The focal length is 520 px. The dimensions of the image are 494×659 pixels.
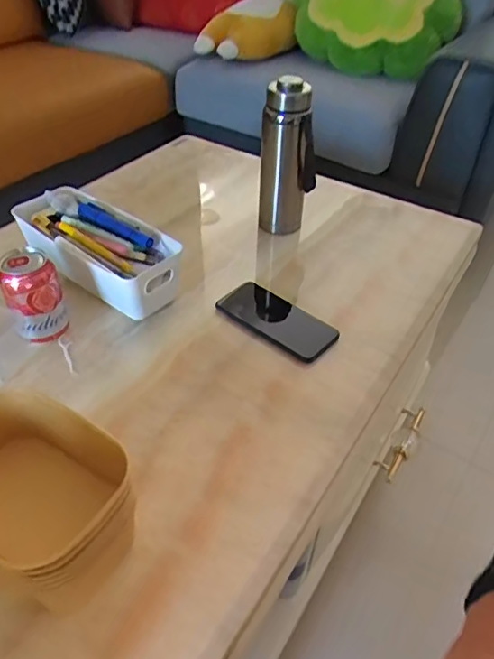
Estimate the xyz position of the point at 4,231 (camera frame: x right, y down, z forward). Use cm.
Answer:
(-35.5, -14.3, 75.6)

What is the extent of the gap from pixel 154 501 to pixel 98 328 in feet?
0.870

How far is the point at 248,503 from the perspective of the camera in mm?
497

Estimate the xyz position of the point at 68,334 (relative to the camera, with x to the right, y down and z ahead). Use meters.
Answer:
(-0.229, 0.006, 0.663)

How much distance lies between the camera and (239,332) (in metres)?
0.665

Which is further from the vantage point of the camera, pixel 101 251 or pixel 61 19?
pixel 61 19

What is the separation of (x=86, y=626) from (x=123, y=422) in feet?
0.665

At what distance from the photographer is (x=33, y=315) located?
0.613 meters

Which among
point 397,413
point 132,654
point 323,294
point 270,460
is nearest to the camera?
point 132,654

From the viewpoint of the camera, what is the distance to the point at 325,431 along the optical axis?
55.7cm

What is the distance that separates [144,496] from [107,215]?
1.310 feet

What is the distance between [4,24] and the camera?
1.645 meters

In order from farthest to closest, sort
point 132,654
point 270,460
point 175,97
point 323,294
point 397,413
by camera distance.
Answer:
point 175,97
point 397,413
point 323,294
point 270,460
point 132,654

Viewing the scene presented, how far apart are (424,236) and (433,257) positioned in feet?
0.152

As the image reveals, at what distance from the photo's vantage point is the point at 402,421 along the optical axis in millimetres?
883

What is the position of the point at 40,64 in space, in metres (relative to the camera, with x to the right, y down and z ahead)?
(-0.688, -0.880, 1.722)

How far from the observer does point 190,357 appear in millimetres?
641

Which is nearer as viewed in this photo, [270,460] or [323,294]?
[270,460]

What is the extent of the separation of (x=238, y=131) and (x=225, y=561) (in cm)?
141.6

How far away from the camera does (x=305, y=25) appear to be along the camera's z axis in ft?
4.896

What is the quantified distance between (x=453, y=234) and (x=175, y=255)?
1.512 feet

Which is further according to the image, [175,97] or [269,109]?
[175,97]

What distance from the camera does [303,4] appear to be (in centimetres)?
145.0
